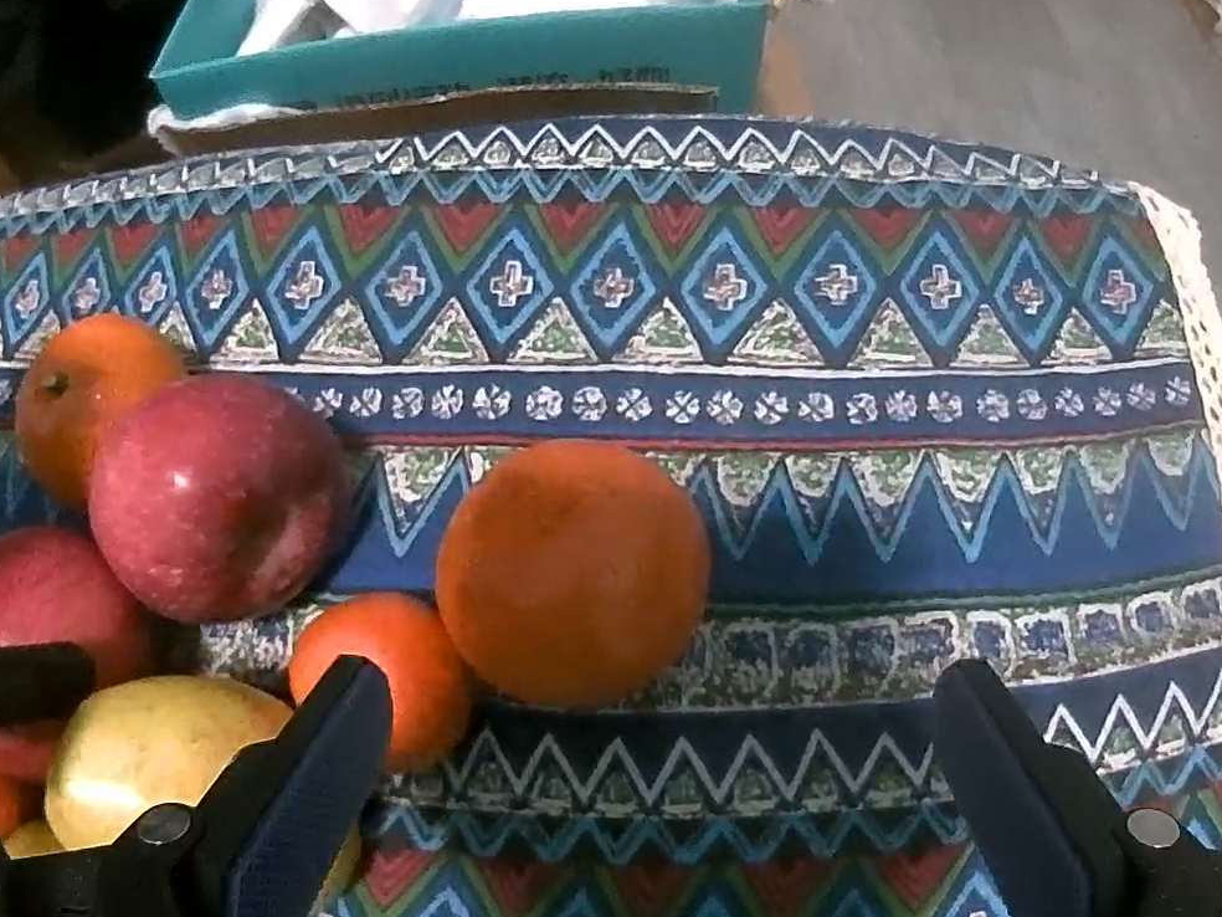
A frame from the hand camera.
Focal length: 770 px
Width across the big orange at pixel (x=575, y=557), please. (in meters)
0.064 m
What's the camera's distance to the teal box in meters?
0.360 m
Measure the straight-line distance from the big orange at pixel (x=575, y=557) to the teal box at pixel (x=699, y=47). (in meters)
0.310 m
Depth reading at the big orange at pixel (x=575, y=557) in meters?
0.166 m
